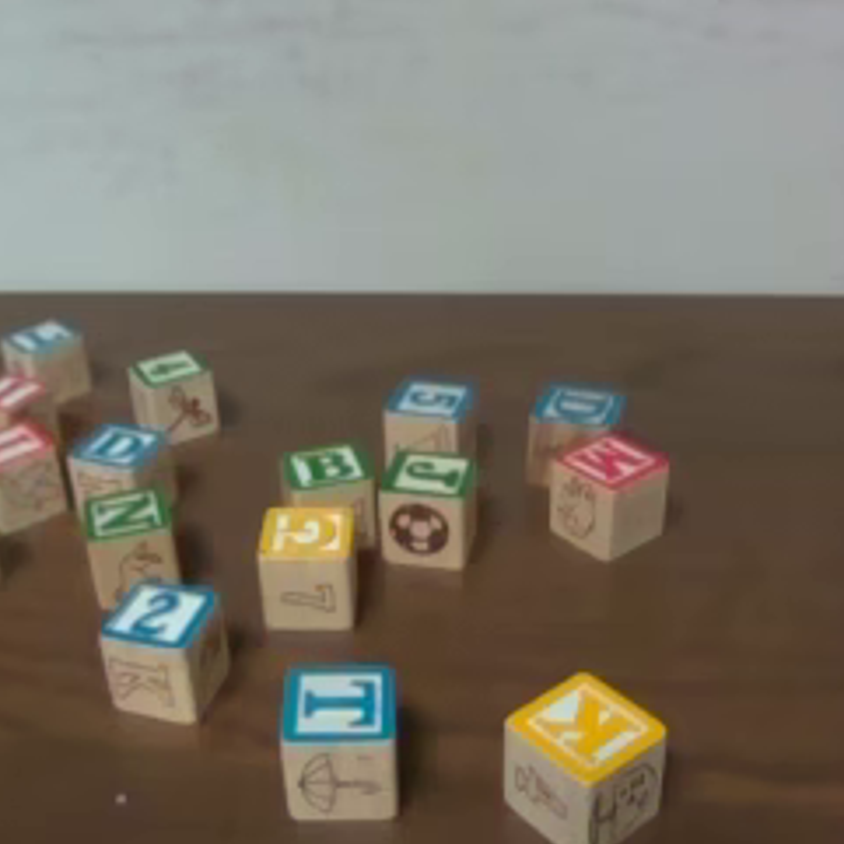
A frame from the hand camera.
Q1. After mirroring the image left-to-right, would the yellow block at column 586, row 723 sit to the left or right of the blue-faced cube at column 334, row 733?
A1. left

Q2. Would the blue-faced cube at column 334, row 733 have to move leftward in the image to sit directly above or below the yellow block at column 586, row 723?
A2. no

